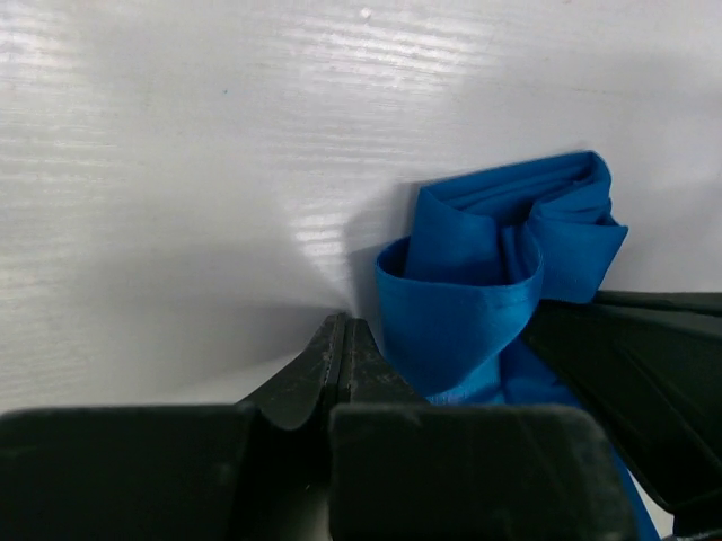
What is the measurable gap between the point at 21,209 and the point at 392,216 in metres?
0.100

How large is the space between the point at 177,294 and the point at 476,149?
4.11 inches

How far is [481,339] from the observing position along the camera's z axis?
0.127 metres

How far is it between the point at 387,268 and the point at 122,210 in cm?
7.8

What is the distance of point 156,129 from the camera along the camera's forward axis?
11.0 centimetres

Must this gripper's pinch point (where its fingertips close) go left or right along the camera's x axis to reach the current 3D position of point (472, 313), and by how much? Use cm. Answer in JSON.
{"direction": "right", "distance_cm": 3.6}

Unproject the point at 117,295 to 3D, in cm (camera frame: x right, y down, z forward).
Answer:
(-6.9, 0.5, 12.3)

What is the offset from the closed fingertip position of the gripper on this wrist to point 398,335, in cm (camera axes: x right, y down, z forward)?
(1.7, 0.2, -1.1)

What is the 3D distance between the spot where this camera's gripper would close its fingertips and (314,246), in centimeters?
3.0

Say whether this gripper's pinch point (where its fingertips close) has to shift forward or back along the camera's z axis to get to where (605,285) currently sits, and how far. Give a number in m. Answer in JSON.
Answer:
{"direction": "forward", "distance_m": 0.046}

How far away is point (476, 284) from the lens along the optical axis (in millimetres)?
138

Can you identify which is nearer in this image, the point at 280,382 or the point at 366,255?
the point at 280,382

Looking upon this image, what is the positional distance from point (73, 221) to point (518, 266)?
126mm

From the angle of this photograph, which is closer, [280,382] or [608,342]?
[280,382]

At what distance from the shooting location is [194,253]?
0.412 feet

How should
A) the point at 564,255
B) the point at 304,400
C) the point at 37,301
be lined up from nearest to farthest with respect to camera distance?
the point at 304,400, the point at 37,301, the point at 564,255

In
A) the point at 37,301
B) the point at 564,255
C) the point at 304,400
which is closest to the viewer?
the point at 304,400

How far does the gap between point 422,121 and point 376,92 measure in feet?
0.057

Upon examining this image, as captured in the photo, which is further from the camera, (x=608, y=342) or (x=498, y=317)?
(x=608, y=342)

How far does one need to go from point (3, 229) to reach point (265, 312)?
0.070 m

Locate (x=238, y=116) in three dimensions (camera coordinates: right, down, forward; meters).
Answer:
(-0.033, -0.042, 0.115)

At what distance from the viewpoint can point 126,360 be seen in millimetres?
131

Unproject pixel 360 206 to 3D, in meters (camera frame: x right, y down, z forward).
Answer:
(-0.001, -0.022, 0.138)

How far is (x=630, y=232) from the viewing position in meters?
0.188

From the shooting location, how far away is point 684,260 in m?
0.210

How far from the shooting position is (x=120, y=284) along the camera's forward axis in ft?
0.399

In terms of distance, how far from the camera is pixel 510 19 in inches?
5.18
